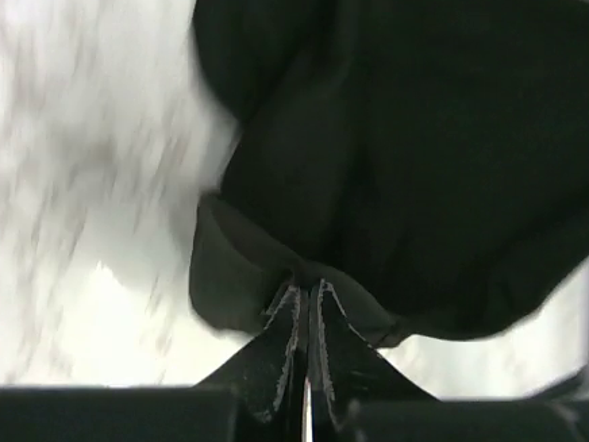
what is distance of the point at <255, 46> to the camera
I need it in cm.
36.4 cm.
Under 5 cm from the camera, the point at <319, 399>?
Nope.
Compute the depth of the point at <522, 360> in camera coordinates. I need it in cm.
61.5 cm.
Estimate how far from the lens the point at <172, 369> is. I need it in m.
0.370 m.
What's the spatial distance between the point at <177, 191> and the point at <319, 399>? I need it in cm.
30.4 cm.
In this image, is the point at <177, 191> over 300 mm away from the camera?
Yep.
